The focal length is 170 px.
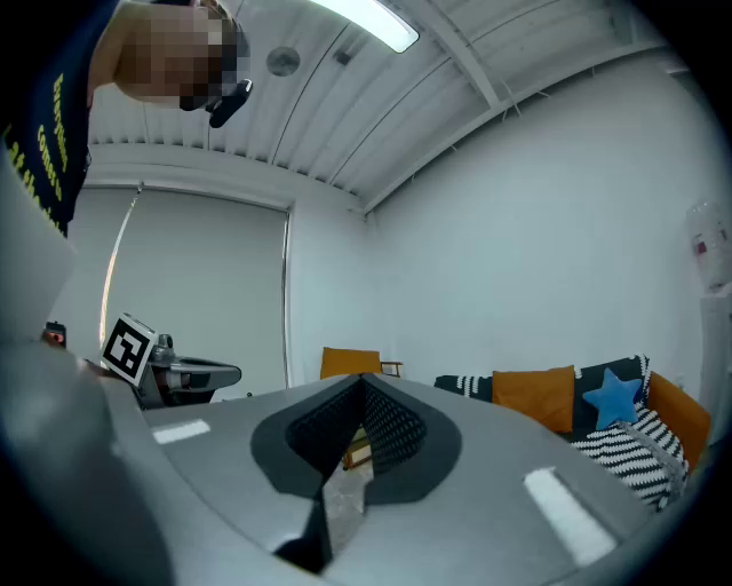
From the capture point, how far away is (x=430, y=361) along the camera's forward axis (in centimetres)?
151.0

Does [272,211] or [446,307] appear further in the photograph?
[272,211]

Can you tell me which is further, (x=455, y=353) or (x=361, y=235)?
(x=361, y=235)

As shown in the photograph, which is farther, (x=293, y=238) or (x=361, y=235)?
(x=361, y=235)

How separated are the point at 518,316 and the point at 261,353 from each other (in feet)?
6.810

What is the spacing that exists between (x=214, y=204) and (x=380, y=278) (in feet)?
6.624

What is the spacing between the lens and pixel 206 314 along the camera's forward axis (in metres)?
1.148

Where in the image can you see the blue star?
(613, 398)

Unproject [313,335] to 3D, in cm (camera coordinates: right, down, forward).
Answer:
(-47.4, 41.0, 150.2)

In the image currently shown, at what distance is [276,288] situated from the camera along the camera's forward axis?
1.565 m

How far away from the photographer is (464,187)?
1320 millimetres

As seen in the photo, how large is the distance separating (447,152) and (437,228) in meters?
0.869

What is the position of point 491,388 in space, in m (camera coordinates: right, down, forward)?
(0.908, 0.712, 0.995)

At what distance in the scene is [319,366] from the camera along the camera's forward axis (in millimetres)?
1455

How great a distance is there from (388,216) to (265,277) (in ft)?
5.209

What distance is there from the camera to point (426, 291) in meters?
1.620

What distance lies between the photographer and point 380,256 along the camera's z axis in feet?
6.961

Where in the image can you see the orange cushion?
(534, 395)

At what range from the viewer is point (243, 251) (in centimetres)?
144.4
